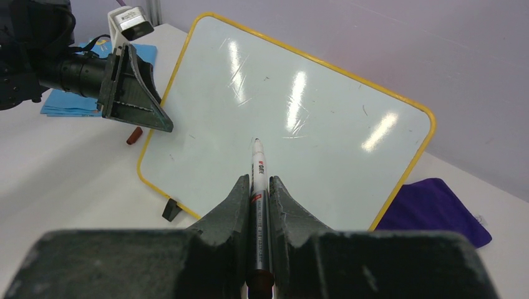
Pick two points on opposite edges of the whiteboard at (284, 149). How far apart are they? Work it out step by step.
Real size ≈ 34.2 cm
Edge pixels: (164, 97), (393, 196)
Size in the image = √((393 − 164)² + (196 − 97)²) = 249 px
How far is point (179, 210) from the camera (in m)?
0.423
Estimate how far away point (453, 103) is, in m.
0.576
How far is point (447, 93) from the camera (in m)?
0.574
